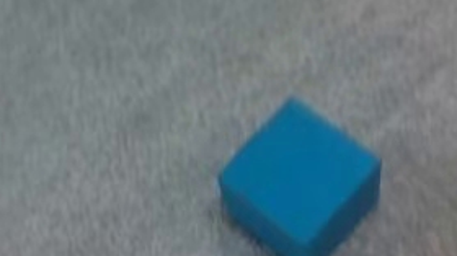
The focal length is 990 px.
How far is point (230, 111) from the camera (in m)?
0.332
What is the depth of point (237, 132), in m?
0.328
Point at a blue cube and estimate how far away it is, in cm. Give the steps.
Location: (297, 183)
Edge pixels: (248, 139), (353, 230)
Size in the image = √((353 − 248)² + (230 − 139)²) = 139 px
Real size ≈ 4.3 cm
Distance from the camera = focal length × real size ÷ size in the image = 990 × 4.3 ÷ 139 = 30.6 cm
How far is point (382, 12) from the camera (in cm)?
33.8
